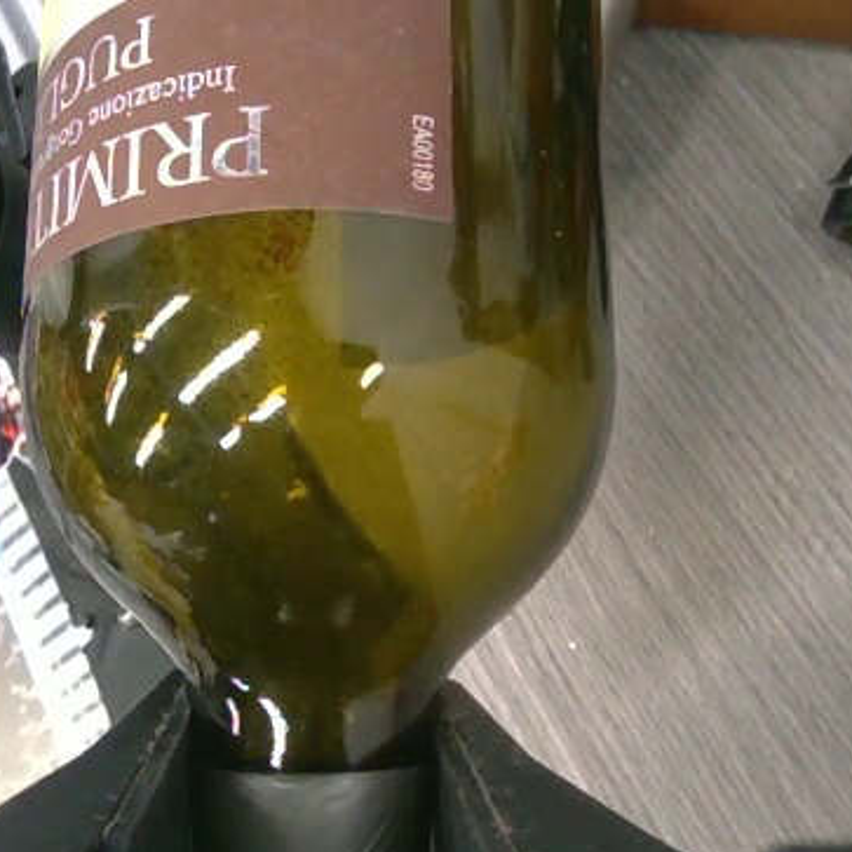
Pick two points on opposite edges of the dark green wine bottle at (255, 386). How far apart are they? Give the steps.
Actual size ≈ 6.6 cm
Opposite edges: (24, 386), (611, 386)
Size in the image = 611 - 24 = 587 px
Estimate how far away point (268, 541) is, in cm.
10.3
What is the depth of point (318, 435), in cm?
10.0
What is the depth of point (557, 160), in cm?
10.9
